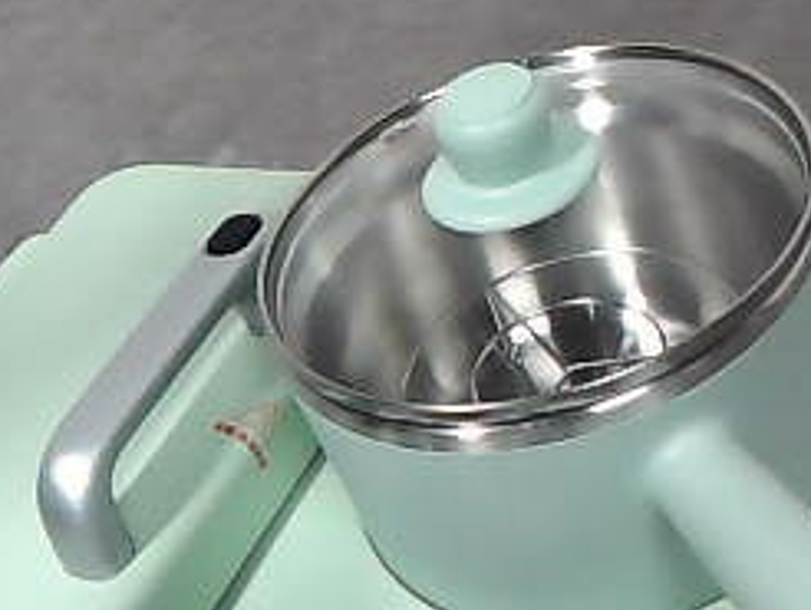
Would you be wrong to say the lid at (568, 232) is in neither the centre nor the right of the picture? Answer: Yes.
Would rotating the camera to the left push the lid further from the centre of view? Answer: Yes.
